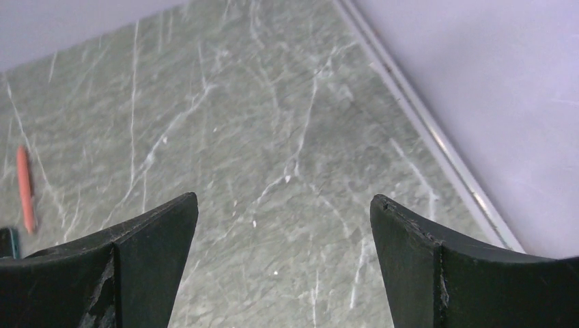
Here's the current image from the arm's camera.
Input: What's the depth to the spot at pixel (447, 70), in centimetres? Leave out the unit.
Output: 40.0
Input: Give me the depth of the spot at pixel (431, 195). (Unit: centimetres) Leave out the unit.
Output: 39.0
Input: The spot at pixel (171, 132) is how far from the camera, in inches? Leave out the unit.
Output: 17.6
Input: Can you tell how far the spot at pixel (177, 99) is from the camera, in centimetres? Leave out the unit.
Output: 46.7
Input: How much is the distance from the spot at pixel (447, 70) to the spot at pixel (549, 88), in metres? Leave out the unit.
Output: 0.137
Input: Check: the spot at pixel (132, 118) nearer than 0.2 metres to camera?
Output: No
